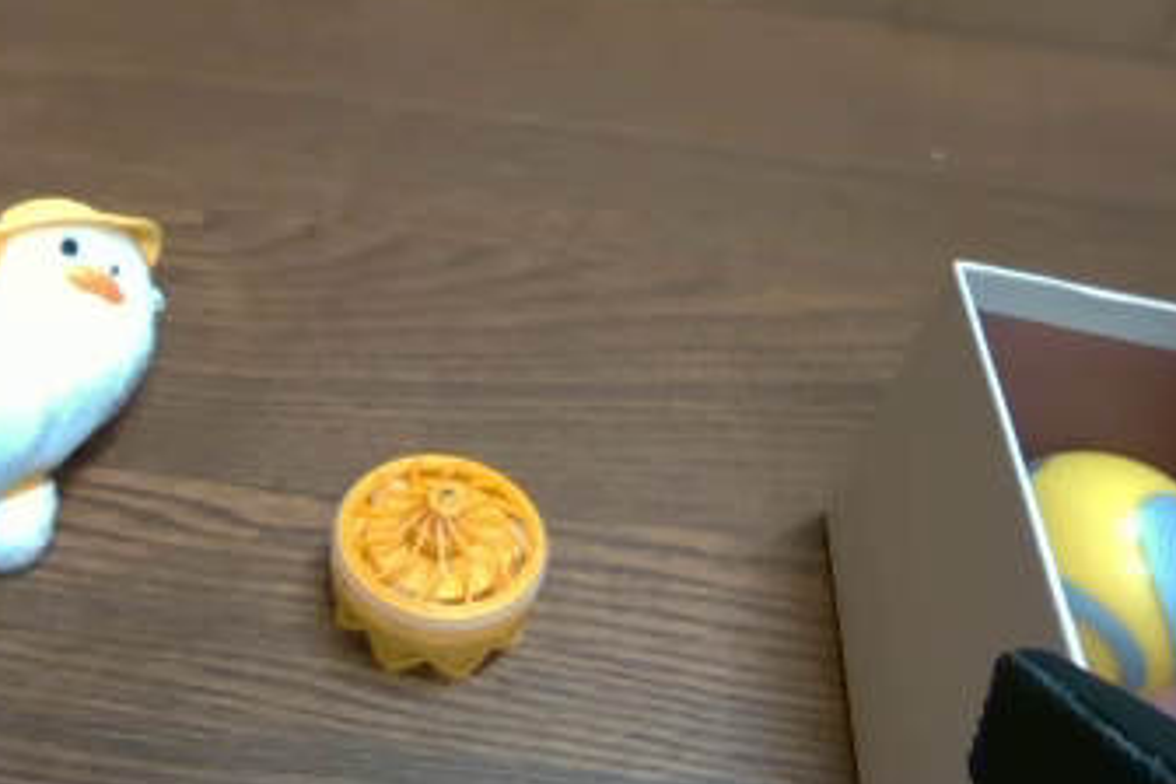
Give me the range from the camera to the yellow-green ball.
The depth is 25.3 centimeters.
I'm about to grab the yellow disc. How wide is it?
Around 4.9 centimeters, I'd say.
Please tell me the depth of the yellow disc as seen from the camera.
About 27.6 centimeters.
